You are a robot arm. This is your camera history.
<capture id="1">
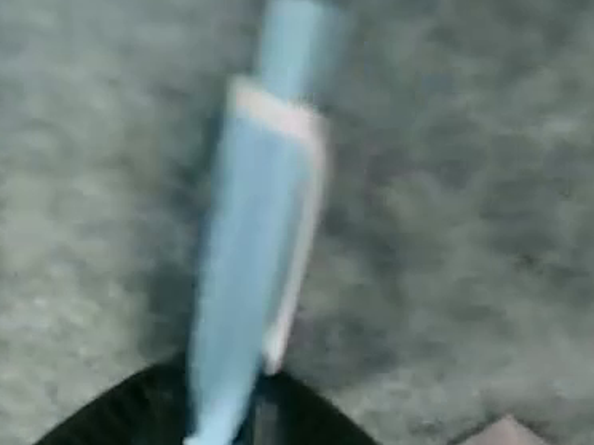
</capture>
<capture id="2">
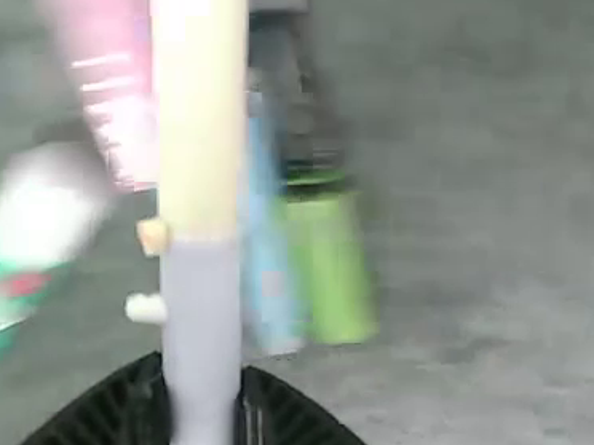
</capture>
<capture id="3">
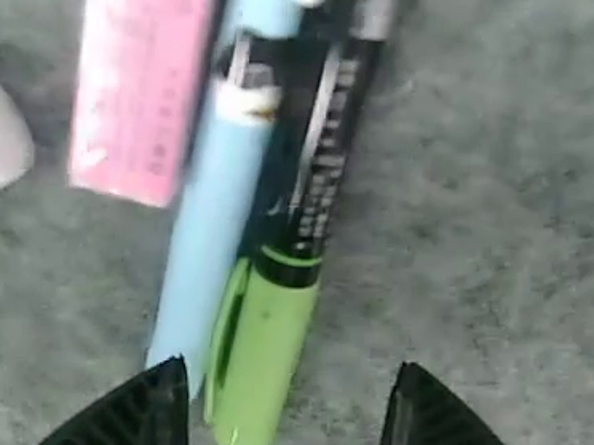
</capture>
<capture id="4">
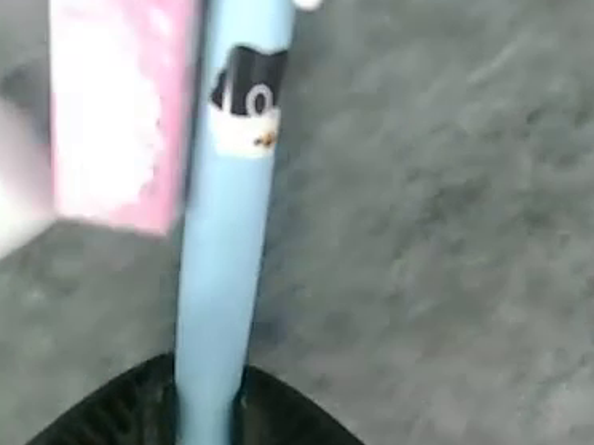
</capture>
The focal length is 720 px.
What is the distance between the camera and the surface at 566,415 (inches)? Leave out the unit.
4.9
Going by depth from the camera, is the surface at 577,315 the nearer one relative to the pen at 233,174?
no
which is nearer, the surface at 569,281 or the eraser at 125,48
eraser at 125,48
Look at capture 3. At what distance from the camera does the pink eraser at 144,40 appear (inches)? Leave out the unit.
4.0
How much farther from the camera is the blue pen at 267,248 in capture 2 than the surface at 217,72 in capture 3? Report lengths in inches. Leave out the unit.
2.5
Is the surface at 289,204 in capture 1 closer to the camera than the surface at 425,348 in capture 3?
yes
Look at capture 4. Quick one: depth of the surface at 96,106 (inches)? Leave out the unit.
3.3
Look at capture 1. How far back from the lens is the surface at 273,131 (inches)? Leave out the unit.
3.7
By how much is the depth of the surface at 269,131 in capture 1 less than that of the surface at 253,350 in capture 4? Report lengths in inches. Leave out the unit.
1.0
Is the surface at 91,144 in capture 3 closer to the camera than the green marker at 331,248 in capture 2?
yes
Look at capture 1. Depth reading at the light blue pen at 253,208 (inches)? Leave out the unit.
3.9
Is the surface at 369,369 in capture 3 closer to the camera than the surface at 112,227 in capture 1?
no
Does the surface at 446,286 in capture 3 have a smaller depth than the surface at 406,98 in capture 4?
no
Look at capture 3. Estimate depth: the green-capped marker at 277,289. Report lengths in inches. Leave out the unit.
4.7
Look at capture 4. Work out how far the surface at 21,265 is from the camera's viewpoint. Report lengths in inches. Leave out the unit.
4.5
